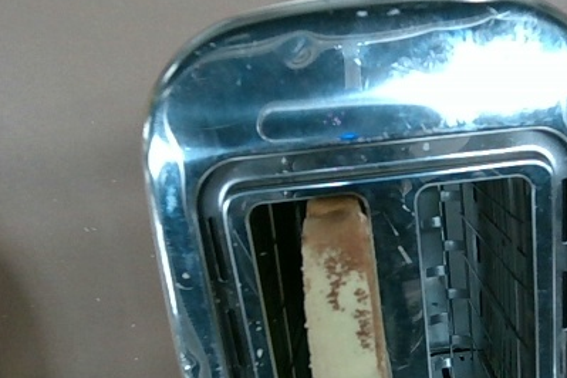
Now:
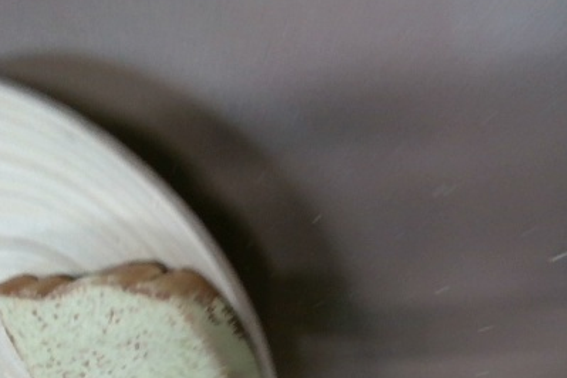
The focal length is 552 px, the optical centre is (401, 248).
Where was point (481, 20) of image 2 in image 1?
[98, 119]
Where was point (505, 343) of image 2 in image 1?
[147, 336]
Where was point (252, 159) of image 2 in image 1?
out of view
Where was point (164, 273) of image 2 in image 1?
out of view
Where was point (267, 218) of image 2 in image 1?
out of view
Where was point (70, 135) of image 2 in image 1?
out of view
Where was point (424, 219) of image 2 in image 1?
[77, 250]
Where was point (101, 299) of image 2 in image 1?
out of view
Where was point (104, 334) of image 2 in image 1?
out of view
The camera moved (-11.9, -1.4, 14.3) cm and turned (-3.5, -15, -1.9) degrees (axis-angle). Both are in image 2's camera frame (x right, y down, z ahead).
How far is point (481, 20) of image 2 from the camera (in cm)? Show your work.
Match in image 1: (98, 119)
Lens distortion: small
Corrected for the turn = (98, 119) rotated by (3.5, 15, 1.9) degrees = (267, 90)
Disparity in x = 267 - 481 = -214 px
Pixels from centre = 267 - 401 = -134 px
Depth = (focal length × move right - pixels from centre × move ahead) / disparity = (552 × (-11.9) - (-134) × 14.3) / (-214) = (-6568.8 - (-1916.2)) / (-214) = -4652.6 / (-214) = 21.7 cm
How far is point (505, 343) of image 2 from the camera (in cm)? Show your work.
Match in image 1: (147, 336)
Lens distortion: small
Corrected for the turn = (147, 336) rotated by (3.5, 15, 1.9) degrees = (306, 291)
Disparity in x = 306 - 505 = -199 px
Pixels from centre = 306 - 401 = -95 px
Depth = (focal length × move right - pixels from centre × move ahead) / disparity = (552 × (-11.9) - (-95) × 14.3) / (-199) = (-6568.8 - (-1358.5)) / (-199) = -5210.3 / (-199) = 26.2 cm
